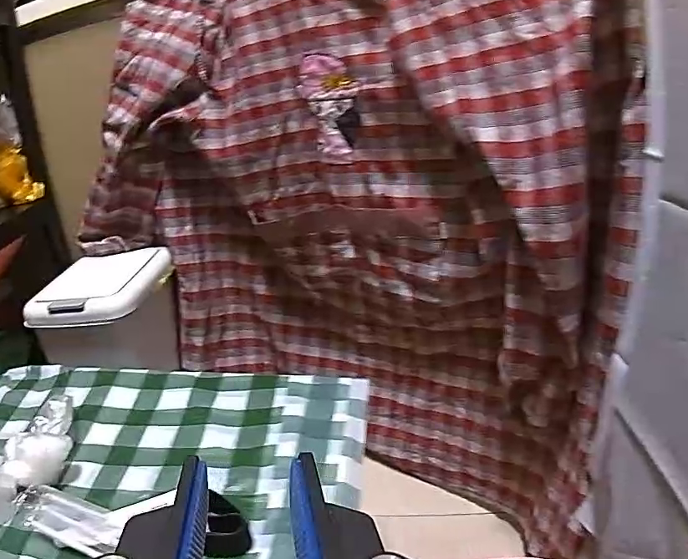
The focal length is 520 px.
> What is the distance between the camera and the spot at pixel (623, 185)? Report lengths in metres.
0.432
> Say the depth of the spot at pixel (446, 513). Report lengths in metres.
0.723
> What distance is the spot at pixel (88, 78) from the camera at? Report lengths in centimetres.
74.7
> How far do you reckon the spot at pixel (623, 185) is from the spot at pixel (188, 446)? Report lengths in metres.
0.474
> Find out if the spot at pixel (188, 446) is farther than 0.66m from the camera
no
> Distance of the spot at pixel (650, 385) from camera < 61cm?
yes
